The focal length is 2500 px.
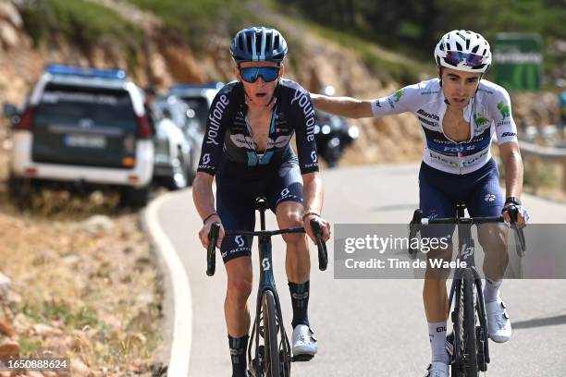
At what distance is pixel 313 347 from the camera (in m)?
13.2

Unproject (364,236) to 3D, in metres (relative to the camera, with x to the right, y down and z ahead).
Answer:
(1.00, 0.58, 30.55)

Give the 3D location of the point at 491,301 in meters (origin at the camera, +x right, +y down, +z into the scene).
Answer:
(1.19, 0.65, 14.26)

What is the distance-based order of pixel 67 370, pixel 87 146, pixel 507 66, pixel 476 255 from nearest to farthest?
pixel 67 370 < pixel 476 255 < pixel 87 146 < pixel 507 66

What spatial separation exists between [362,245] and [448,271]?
1457 cm

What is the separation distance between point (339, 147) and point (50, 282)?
4590 centimetres

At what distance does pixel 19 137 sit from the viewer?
34906mm

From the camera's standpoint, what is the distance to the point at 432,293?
1409 cm

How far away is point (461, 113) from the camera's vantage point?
1451cm

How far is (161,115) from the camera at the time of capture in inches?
1694

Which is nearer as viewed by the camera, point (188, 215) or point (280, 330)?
point (280, 330)

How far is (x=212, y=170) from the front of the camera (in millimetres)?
13539

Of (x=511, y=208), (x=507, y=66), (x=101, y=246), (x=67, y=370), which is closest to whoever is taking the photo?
(x=511, y=208)

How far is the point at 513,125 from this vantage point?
14359 mm

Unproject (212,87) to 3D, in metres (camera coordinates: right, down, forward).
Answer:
(-1.63, -2.33, 57.56)

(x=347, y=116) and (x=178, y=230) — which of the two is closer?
(x=347, y=116)

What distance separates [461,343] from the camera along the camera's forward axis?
1352 cm

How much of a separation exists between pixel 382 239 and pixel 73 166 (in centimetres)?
754

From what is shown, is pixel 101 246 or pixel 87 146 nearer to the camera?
pixel 101 246

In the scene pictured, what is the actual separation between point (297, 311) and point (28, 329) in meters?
6.24

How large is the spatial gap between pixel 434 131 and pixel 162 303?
23.0 ft

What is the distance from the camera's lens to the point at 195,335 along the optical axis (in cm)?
1875

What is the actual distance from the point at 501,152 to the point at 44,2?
61.5m
